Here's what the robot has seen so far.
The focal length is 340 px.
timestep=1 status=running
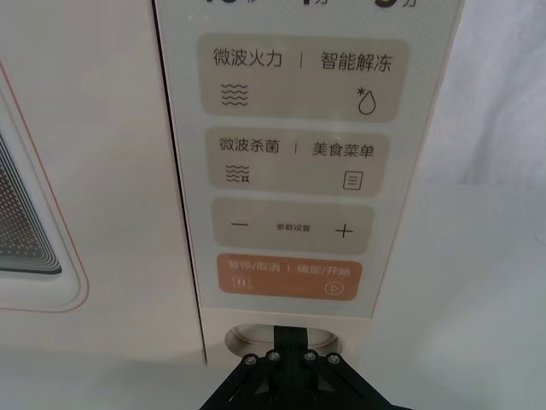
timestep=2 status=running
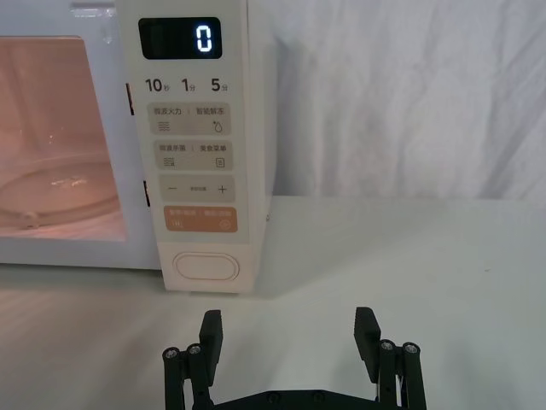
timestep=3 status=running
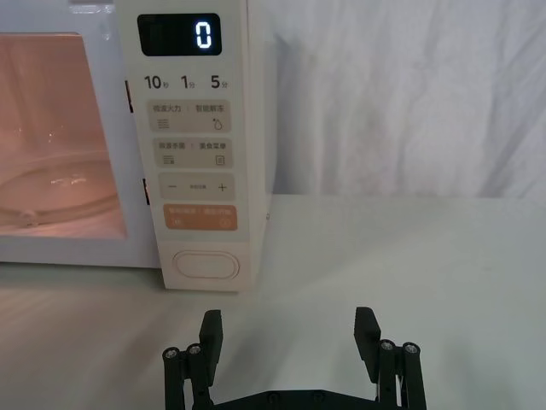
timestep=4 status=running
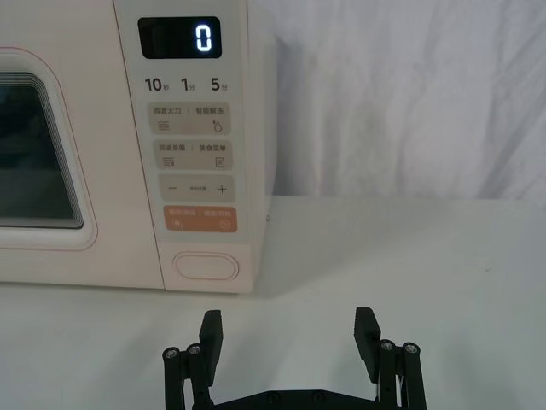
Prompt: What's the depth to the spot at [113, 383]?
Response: The depth is 23.7cm.

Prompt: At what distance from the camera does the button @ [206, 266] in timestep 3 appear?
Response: Maybe 29.0cm.

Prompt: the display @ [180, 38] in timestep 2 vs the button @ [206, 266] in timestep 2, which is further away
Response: That would be the button.

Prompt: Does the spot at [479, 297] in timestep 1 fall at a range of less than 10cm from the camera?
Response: no

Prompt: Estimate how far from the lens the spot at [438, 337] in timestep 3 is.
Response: About 27.2cm from the camera.

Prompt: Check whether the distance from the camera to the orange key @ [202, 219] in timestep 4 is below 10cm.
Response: no

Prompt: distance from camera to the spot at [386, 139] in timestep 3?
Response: About 56.1cm from the camera.

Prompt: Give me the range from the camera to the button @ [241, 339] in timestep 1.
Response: 17.6cm or so.

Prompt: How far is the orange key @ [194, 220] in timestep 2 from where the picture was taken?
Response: The orange key @ [194, 220] in timestep 2 sits about 27.1cm away.

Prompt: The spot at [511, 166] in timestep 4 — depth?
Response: The depth is 55.5cm.

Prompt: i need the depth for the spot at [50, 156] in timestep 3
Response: The depth is 54.1cm.

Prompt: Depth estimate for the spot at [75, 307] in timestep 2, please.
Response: Its depth is about 30.4cm.

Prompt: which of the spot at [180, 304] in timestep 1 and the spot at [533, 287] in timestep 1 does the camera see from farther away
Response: The spot at [533, 287] in timestep 1, it's more distant.

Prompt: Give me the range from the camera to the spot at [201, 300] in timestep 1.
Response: I'd estimate 15.2cm.

